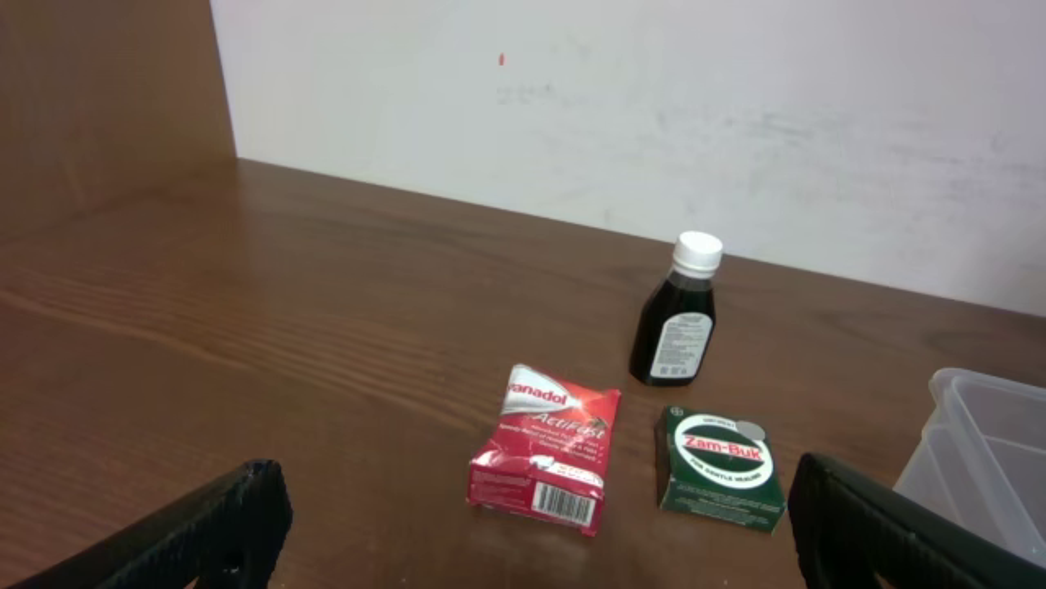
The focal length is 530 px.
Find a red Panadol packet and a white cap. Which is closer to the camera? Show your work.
Red Panadol packet: pixel (540, 465), depth ≈ 26.7 cm
White cap: pixel (698, 247), depth ≈ 33.5 cm
Comparison: 26.7 < 33.5
Closer to the camera: red Panadol packet
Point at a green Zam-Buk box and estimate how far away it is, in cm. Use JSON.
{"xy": [716, 475], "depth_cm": 28.6}
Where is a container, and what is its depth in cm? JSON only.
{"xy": [974, 472], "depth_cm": 20.6}
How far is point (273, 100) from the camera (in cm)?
65.0
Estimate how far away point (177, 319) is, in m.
0.40
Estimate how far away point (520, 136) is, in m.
0.59
